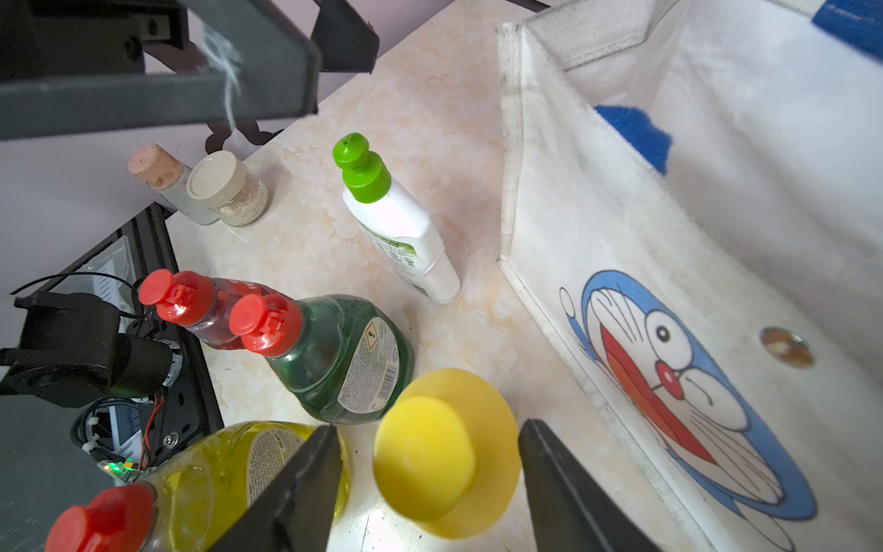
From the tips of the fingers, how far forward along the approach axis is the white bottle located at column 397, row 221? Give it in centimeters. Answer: Close to 15.5 cm.
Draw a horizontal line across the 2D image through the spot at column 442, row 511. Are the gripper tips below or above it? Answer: The gripper tips appear above the spot at column 442, row 511 in the 2D image.
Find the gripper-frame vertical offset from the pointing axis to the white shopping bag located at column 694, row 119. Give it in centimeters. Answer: You'd move 7.6 cm up.
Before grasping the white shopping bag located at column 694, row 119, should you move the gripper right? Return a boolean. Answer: true
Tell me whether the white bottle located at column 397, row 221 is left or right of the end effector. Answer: Going by the photo, left.
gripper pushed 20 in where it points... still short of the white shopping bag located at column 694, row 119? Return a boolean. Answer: false
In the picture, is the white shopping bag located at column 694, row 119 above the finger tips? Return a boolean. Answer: True.
